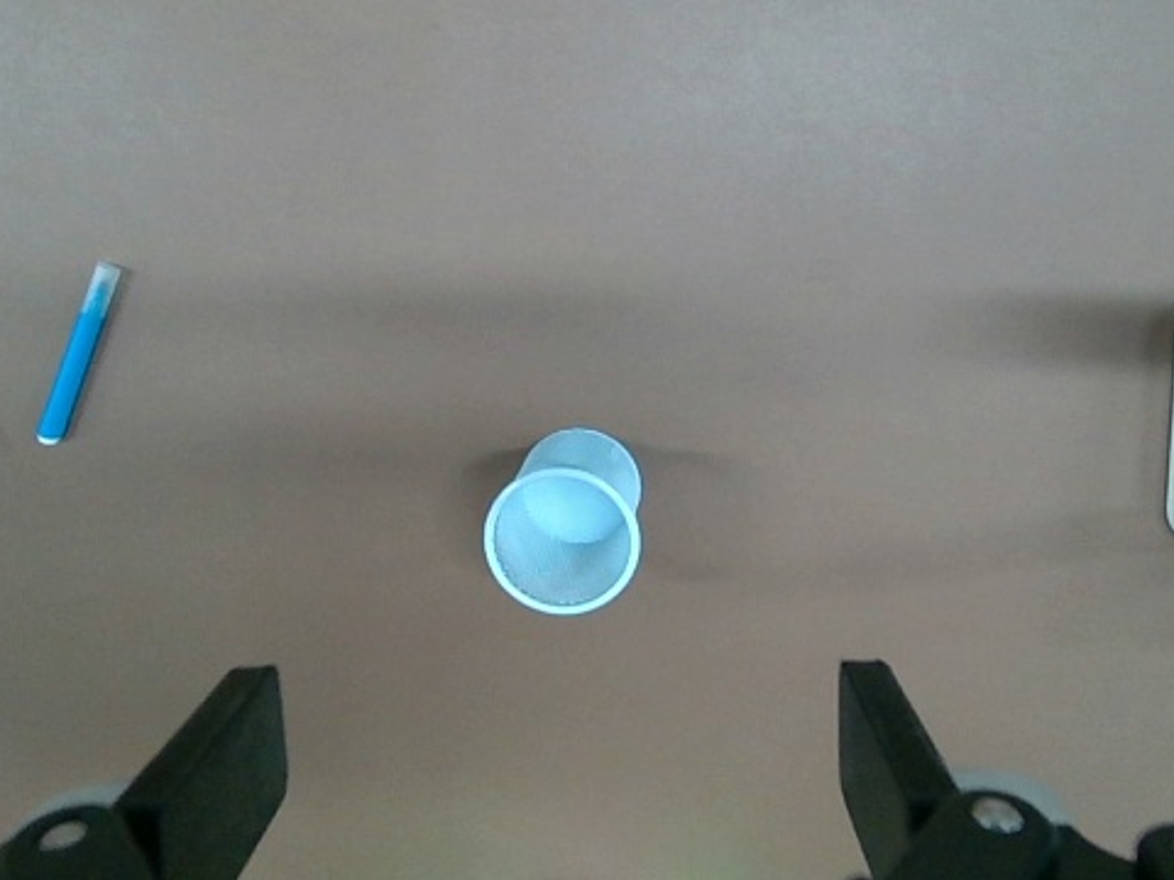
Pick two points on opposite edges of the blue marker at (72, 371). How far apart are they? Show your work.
Actual size ≈ 13.1 cm
Edges: (48, 443), (110, 265)
Apparent size = sqrt((110 - 48)^2 + (443 - 265)^2) = 188 px
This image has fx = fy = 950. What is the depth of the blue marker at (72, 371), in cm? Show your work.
Distance = focal length * actual size / apparent size = 950 * 13.1 / 188 = 66.2 cm
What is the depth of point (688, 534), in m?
0.642
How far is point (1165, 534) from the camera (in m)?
0.628
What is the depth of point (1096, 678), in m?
0.649
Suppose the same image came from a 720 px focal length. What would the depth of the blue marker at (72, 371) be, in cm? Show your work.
Distance = focal length * actual size / apparent size = 720 * 13.1 / 188 = 50.2 cm
